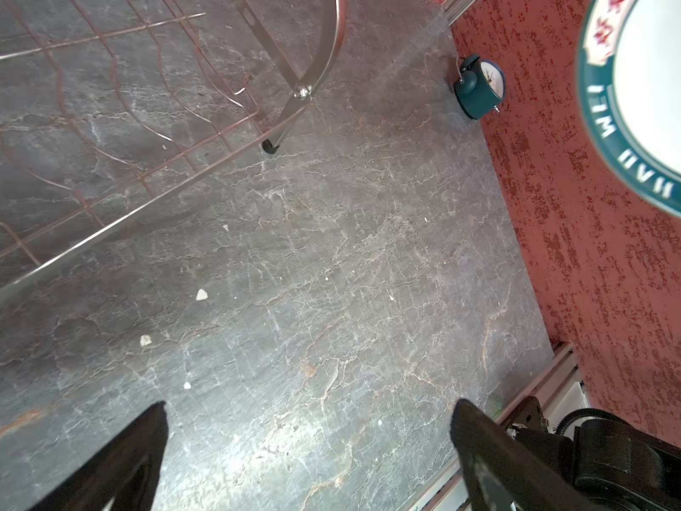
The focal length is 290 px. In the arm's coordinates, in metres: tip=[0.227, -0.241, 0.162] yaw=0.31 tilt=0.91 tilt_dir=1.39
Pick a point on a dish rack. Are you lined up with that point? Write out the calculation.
Dish rack: pixel (7, 196)
Spot straight below the gripper: (202, 382)
Gap right in the image ≈ -0.132 m
Gap up in the image ≈ 0.110 m
Image right, in the arm's axes = (cos(yaw), sin(yaw)) = (cos(0.31), sin(0.31)) = (0.952, 0.305)
Image up, in the arm's axes = (-sin(yaw), cos(yaw)) = (-0.305, 0.952)
Move = gap right * image right + gap up * image up = -0.132 * (0.952, 0.305) + 0.110 * (-0.305, 0.952) = (-0.159, 0.064) m
New position = tip + move = (0.227, -0.241) + (-0.159, 0.064) = (0.068, -0.177) m
Length of the move = sqrt((-0.159)^2 + 0.064^2) = 0.171 m
Lined up (within 0.02 m)? 0.171 >= 0.02, so no
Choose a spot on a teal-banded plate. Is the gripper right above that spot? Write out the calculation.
Teal-banded plate: pixel (649, 64)
Spot straight below the gripper: (202, 382)
Gap right in the image ≈ 0.165 m
Gap up in the image ≈ 0.156 m
Image right, in the arm's axes = (cos(yaw), sin(yaw)) = (cos(0.31), sin(0.31)) = (0.952, 0.305)
Image up, in the arm's axes = (-sin(yaw), cos(yaw)) = (-0.305, 0.952)
Move = gap right * image right + gap up * image up = 0.165 * (0.952, 0.305) + 0.156 * (-0.305, 0.952) = (0.110, 0.199) m
New position = tip + move = (0.227, -0.241) + (0.110, 0.199) = (0.337, -0.042) m
Length of the move = sqrt(0.110^2 + 0.199^2) = 0.227 m
Lined up (within 0.02 m)? 0.227 >= 0.02, so no
